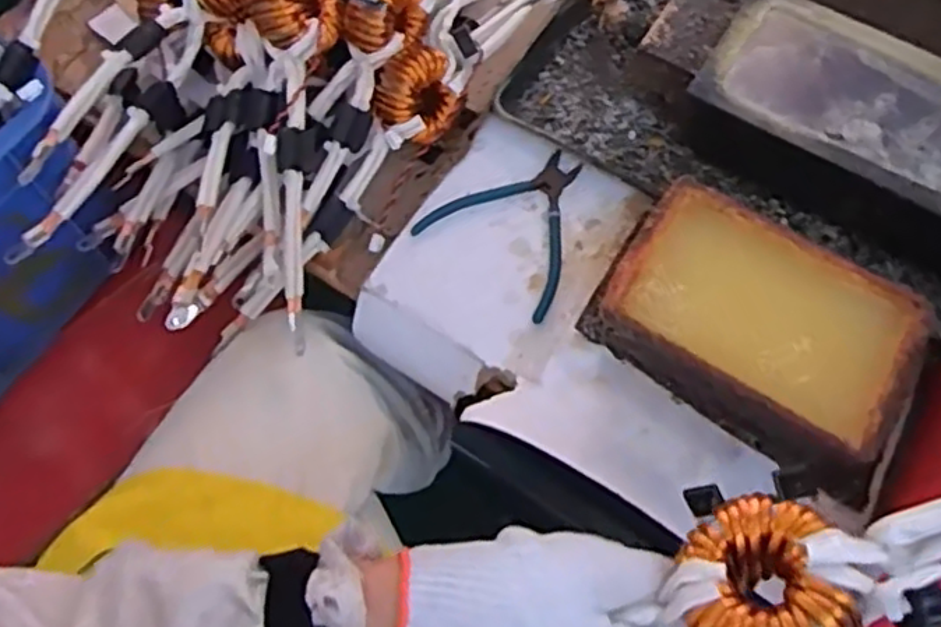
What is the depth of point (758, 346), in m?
0.557
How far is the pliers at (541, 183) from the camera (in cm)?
66.4
